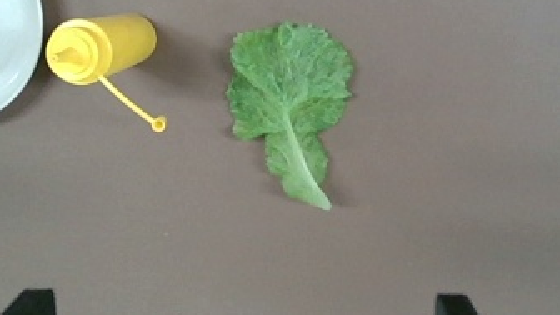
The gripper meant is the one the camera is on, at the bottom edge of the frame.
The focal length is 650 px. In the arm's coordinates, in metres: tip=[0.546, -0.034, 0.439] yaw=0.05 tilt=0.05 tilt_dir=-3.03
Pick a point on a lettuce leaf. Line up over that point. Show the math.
Lettuce leaf: at (287, 92)
Spot straight below the gripper: (300, 84)
Error right in the image ~ -0.012 m
Error up in the image ~ -0.006 m
Image right, in the arm's axes = (cos(yaw), sin(yaw)) = (cos(0.05), sin(0.05)) = (0.999, 0.050)
Image up, in the arm's axes = (-sin(yaw), cos(yaw)) = (-0.050, 0.999)
Move = error right * image right + error up * image up = -0.012 * (0.999, 0.050) + (-0.006) * (-0.050, 0.999) = (-0.012, -0.007) m
New position = tip + move = (0.546, -0.034) + (-0.012, -0.007) = (0.534, -0.041) m
Distance to move = sqrt((-0.012)**2 + (-0.007)**2) = 0.014 m
Lined up before the move (within 0.02 m)? 0.014 < 0.02, so yes
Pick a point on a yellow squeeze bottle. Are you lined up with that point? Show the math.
Yellow squeeze bottle: at (87, 50)
Spot straight below the gripper: (300, 84)
Error right in the image ~ -0.149 m
Error up in the image ~ 0.044 m
Image right, in the arm's axes = (cos(yaw), sin(yaw)) = (cos(0.05), sin(0.05)) = (0.999, 0.050)
Image up, in the arm's axes = (-sin(yaw), cos(yaw)) = (-0.050, 0.999)
Move = error right * image right + error up * image up = -0.149 * (0.999, 0.050) + 0.044 * (-0.050, 0.999) = (-0.151, 0.037) m
New position = tip + move = (0.546, -0.034) + (-0.151, 0.037) = (0.395, 0.003) m
Distance to move = sqrt((-0.151)**2 + 0.037**2) = 0.155 m
Lined up (within 0.02 m)? 0.155 >= 0.02, so no
